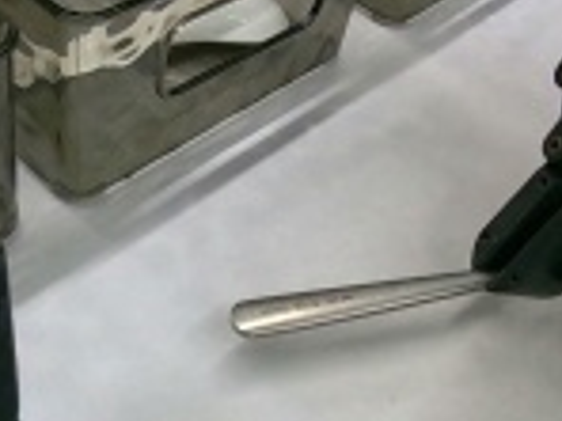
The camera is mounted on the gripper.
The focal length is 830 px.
Depth of the steel fork near (x=389, y=297) from the viewer in meters? -> 0.260
Point (x=339, y=111) — depth in meters? -> 0.339
Distance, the steel fork near (x=389, y=297) to point (x=119, y=36) in meters? -> 0.114
What's the 3D distance point (x=58, y=108) to point (x=438, y=248) in meters? -> 0.140
In this picture, how far from the camera is point (x=438, y=248) in meters? -> 0.298
Give me the direct distance from point (x=339, y=111) to point (x=408, y=366). (Unit: meters) -> 0.120
What's the camera-distance offset of point (x=522, y=164) beyond point (x=119, y=36) in meters? -> 0.101
